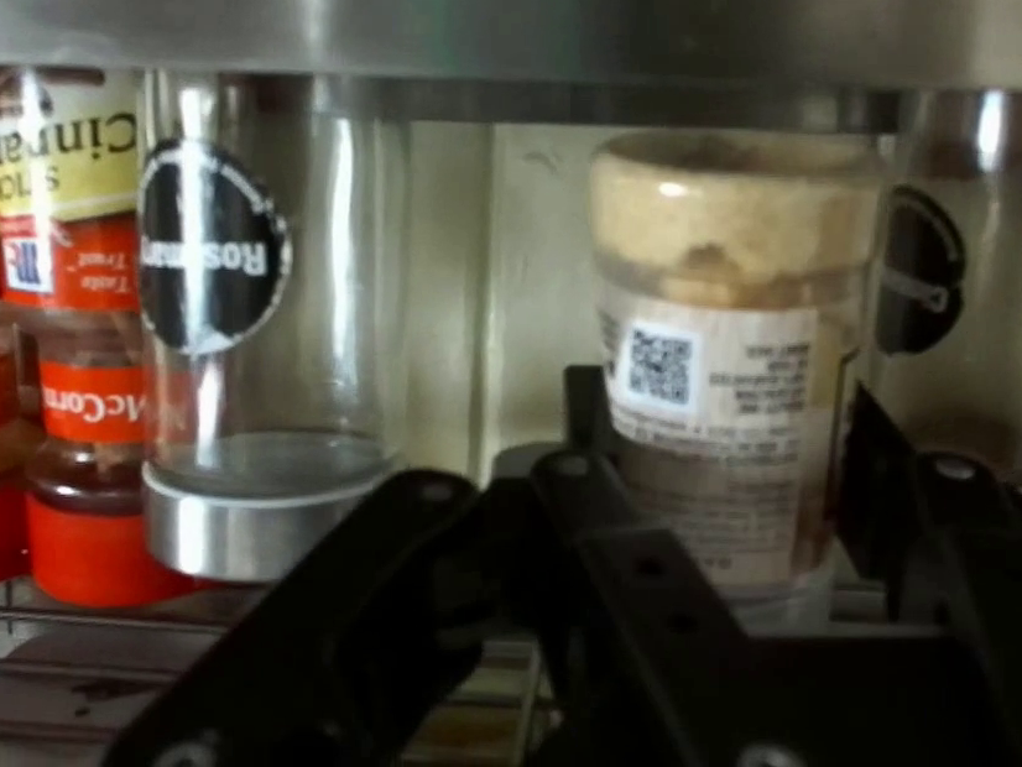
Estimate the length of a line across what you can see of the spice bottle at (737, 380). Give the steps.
Actual span ≈ 3.3 cm
Endpoints: (607, 376), (841, 384)
Span in the image = √((841 − 607)² + (384 − 376)²) = 234 px
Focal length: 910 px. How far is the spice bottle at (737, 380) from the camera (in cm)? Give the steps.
Distance from the camera = focal length × actual span ÷ span in the image = 910 × 3.3 ÷ 234 = 12.8 cm
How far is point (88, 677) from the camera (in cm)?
17.5
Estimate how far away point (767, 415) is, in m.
0.127
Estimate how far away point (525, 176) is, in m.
0.199
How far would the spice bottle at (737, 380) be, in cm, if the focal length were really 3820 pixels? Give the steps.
Distance from the camera = focal length × actual span ÷ span in the image = 3820 × 3.3 ÷ 234 = 53.9 cm
